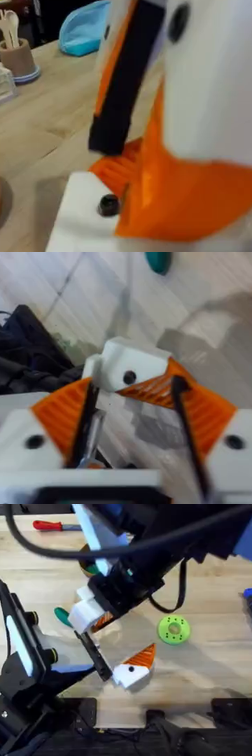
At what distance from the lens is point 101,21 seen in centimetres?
72.7

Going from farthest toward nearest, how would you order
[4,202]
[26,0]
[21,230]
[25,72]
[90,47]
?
[26,0] > [90,47] > [25,72] > [4,202] > [21,230]

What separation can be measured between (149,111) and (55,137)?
16.6 cm

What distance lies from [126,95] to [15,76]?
1.515 ft

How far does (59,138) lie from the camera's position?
18.02 inches

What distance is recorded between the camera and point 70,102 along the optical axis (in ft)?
1.78

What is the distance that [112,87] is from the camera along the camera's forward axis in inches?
7.11

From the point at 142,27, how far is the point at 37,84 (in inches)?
17.95

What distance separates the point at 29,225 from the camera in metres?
0.33

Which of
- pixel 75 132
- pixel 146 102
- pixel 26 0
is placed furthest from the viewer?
pixel 26 0

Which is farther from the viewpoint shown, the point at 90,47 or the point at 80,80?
the point at 90,47

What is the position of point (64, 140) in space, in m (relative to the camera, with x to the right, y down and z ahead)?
(-0.092, 0.022, 0.452)

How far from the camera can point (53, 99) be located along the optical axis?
549mm

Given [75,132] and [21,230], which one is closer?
[21,230]

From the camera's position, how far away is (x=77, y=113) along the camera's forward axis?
51.1 centimetres

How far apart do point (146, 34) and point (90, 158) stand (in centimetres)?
26.9

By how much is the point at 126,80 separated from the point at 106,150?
0.148ft

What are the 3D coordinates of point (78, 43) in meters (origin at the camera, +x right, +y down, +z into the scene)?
(-0.108, -0.188, 0.688)

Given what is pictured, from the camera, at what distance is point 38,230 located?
327 millimetres

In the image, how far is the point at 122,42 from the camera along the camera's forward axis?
178 mm

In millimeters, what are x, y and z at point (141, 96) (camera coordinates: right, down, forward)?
(30, -56, 558)

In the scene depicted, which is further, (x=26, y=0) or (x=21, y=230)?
(x=26, y=0)

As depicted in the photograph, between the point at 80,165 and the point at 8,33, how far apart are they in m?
0.33
